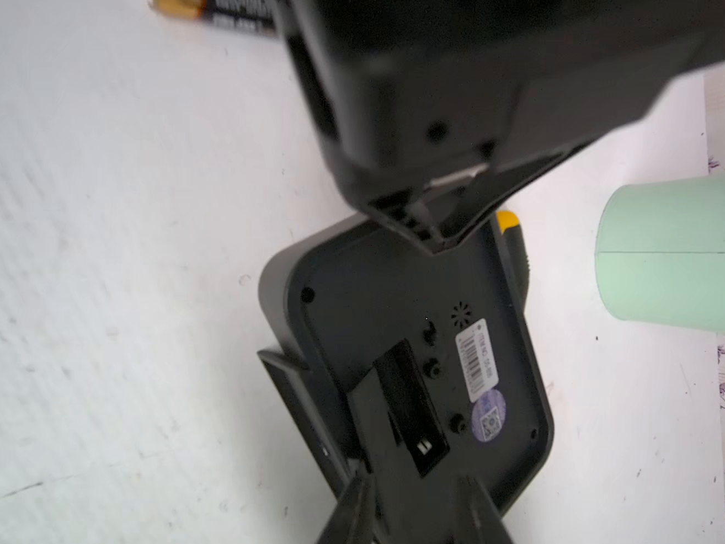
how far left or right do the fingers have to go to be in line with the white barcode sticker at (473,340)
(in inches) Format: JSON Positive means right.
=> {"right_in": 1.1}
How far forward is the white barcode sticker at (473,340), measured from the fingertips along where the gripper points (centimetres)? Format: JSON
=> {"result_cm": 7.6}
